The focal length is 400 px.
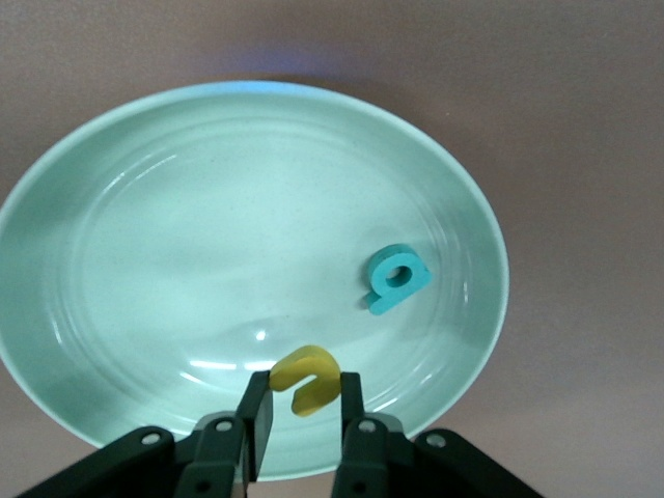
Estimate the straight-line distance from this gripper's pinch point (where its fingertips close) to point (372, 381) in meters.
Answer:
0.055

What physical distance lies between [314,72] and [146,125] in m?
0.057

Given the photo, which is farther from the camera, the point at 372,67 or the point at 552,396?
the point at 552,396

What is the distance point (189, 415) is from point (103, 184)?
12.6 cm

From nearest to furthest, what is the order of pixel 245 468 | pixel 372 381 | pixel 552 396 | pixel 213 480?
pixel 213 480 < pixel 245 468 < pixel 372 381 < pixel 552 396

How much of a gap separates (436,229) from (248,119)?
83mm

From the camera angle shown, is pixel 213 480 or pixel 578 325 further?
pixel 578 325

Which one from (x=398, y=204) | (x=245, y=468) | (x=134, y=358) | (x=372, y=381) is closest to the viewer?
(x=245, y=468)

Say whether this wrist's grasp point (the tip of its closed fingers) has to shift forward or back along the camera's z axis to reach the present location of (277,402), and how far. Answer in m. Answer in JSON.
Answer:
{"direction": "forward", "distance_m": 0.050}

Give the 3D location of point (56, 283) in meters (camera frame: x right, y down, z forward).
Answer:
(-0.106, 0.013, 0.152)

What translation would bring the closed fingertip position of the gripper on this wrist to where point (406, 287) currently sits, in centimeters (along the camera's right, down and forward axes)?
(4.2, -4.3, 1.2)

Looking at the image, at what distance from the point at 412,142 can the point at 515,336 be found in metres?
0.138

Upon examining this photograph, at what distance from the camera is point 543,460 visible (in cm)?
28.3

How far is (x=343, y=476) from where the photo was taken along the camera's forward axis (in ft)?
0.295

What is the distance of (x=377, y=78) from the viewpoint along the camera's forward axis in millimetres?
139

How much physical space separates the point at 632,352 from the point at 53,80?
0.307 m

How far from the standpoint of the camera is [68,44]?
0.123 meters

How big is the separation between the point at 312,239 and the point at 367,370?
8.3 cm

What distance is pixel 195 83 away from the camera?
13.3 cm

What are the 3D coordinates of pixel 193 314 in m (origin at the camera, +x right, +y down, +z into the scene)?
(-0.062, 0.028, 0.177)

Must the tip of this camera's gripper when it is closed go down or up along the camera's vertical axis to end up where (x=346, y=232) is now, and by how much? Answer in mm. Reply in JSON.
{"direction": "up", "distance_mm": 67}

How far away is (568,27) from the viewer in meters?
0.138

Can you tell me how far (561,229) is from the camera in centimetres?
18.2

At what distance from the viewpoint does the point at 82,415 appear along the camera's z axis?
0.177 m

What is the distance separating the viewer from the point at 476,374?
0.606 feet

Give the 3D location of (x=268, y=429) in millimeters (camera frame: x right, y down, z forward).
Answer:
(-25, 68, 153)

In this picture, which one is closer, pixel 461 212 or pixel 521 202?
pixel 461 212
